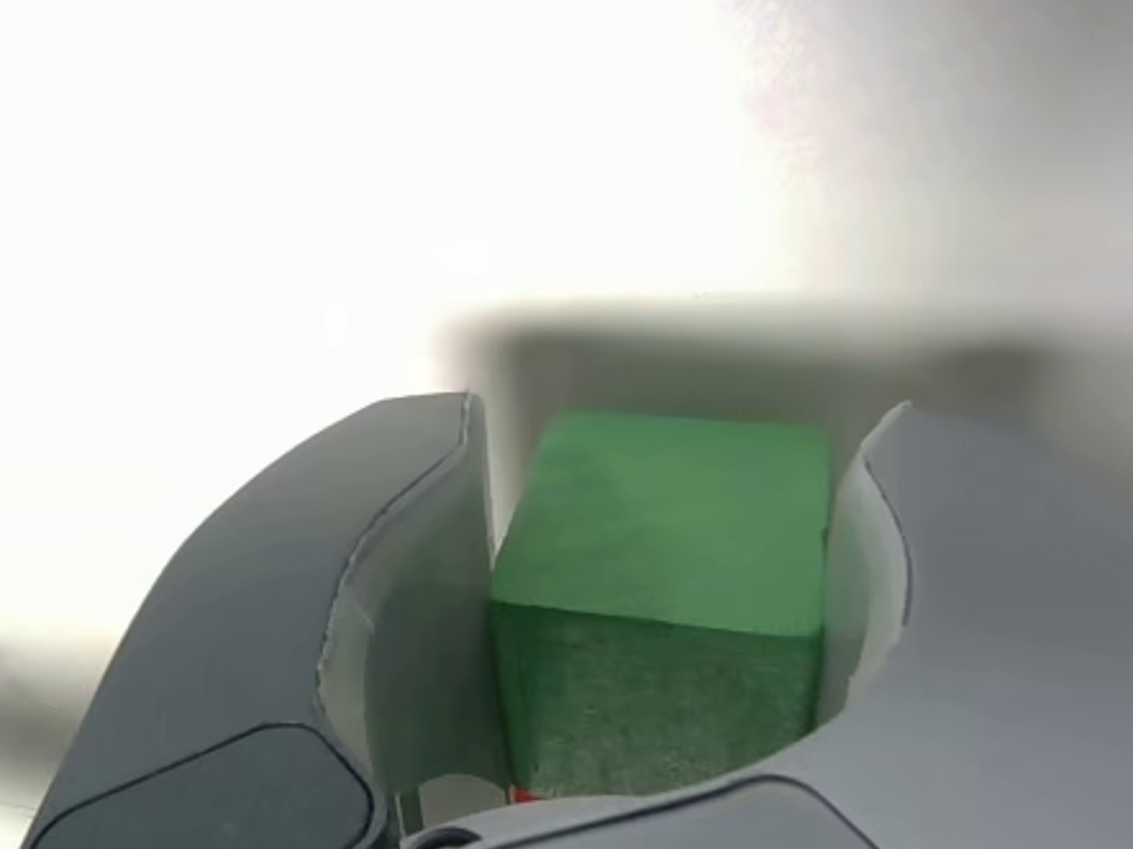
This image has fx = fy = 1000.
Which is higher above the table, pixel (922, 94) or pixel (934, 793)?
pixel (934, 793)
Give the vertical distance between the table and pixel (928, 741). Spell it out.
eighty-six millimetres
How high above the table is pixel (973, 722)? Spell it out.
eighty-four millimetres
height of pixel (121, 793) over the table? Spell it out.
ninety-eight millimetres
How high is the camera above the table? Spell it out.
one hundred thirty-one millimetres
